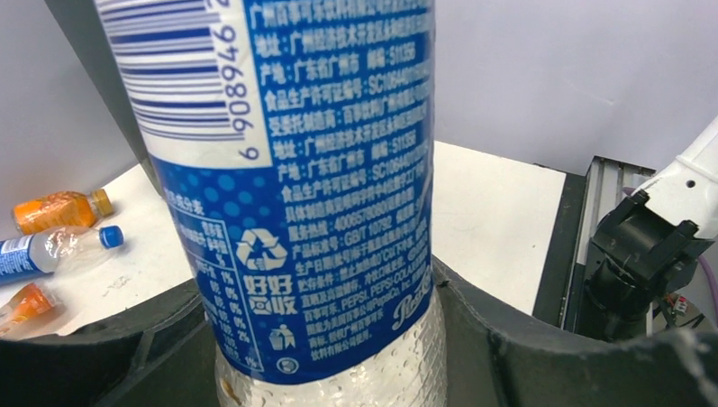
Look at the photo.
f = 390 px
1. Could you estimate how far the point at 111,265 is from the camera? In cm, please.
Somewhere near 53.2 cm.
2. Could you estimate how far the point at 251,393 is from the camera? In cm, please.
Somewhere near 7.9 cm.
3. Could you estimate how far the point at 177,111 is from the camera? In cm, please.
Somewhere near 5.7 cm.
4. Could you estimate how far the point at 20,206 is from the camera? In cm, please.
Somewhere near 54.0 cm.
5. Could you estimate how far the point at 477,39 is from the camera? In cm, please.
Somewhere near 66.2 cm.
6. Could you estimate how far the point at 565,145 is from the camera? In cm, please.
Somewhere near 69.6 cm.
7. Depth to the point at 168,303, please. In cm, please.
That's 8.9 cm.
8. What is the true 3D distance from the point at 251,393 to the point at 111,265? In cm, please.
Best guess: 55.9 cm.
